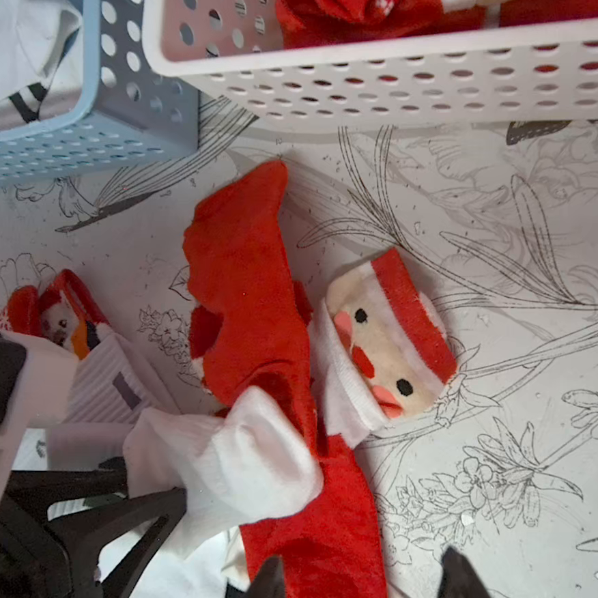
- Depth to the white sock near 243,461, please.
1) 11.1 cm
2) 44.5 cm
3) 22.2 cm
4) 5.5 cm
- 3
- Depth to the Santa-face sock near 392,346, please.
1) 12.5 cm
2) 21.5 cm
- 2
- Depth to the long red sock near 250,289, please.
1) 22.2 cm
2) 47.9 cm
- 1
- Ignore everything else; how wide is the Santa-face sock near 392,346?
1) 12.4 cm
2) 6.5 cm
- 2
